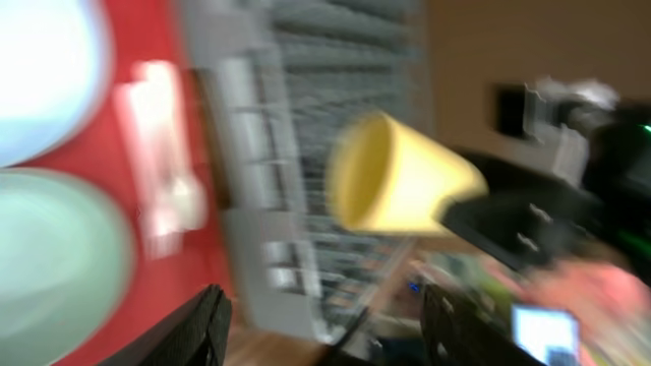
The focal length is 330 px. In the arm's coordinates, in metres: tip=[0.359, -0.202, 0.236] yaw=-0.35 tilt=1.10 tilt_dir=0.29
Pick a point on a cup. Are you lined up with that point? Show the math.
Cup: at (397, 188)
Going straight down, the gripper lands at: (30, 250)
Gap right in the picture ~ 0.089 m
Gap up in the picture ~ 0.040 m
Picture right, in the arm's axes = (cos(yaw), sin(yaw)) = (cos(-0.35), sin(-0.35)) = (0.939, -0.343)
Picture up, in the arm's axes = (-sin(yaw), cos(yaw)) = (0.343, 0.939)
Move = gap right * picture right + gap up * picture up = 0.089 * (0.939, -0.343) + 0.040 * (0.343, 0.939) = (0.097, 0.007) m
Target = tip + move = (0.359, -0.202) + (0.097, 0.007) = (0.456, -0.195) m
Length of the move = sqrt(0.097**2 + 0.007**2) = 0.097 m
Lined up (within 0.02 m)? 0.097 >= 0.02, so no
